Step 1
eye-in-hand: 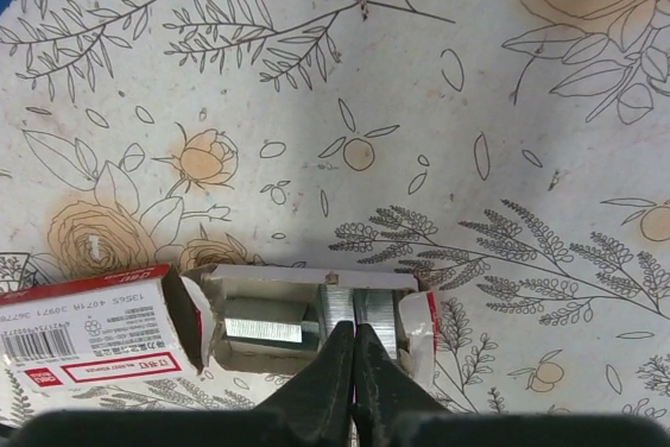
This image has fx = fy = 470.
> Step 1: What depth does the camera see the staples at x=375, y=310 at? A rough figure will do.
15 cm
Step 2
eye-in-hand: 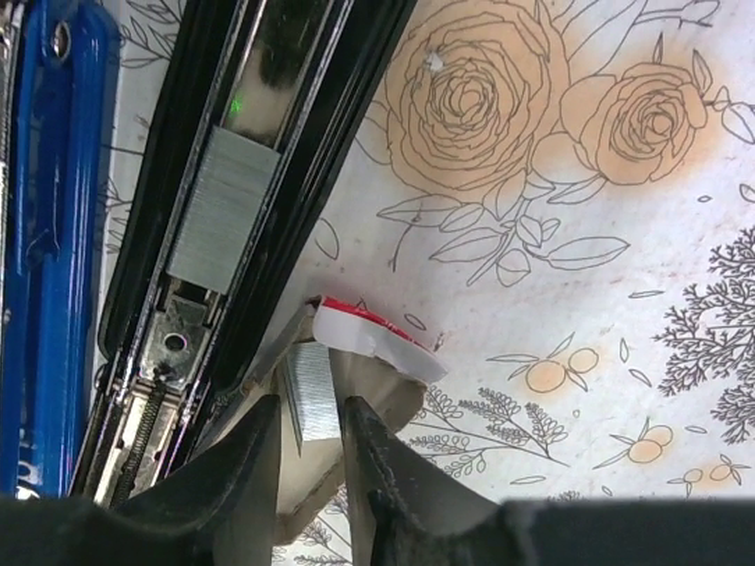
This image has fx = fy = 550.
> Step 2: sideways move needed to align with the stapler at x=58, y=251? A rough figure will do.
5 cm left
